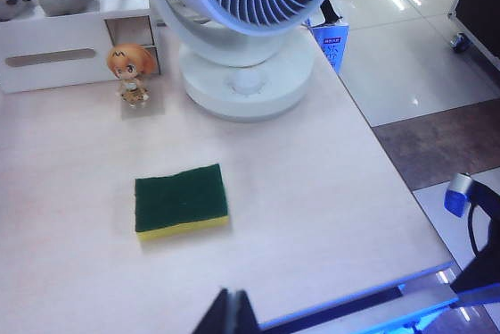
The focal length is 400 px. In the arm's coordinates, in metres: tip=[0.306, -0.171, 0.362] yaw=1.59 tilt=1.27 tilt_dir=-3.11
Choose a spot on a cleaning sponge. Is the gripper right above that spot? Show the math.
Cleaning sponge: at (180, 201)
Spot straight below the gripper: below the image
Gap right in the image: about -0.106 m
Gap up in the image: about 0.223 m
Image right, in the arm's axes = (cos(yaw), sin(yaw)) = (cos(1.59), sin(1.59)) = (-0.019, 1.000)
Image up, in the arm's axes = (-sin(yaw), cos(yaw)) = (-1.000, -0.019)
Move = gap right * image right + gap up * image up = -0.106 * (-0.019, 1.000) + 0.223 * (-1.000, -0.019) = (-0.221, -0.110) m
Goal = tip + move = (0.306, -0.171) + (-0.221, -0.110) = (0.085, -0.281) m
Length of the move = sqrt((-0.221)^2 + (-0.110)^2) = 0.247 m
Lined up (within 0.02 m)? 0.247 >= 0.02, so no
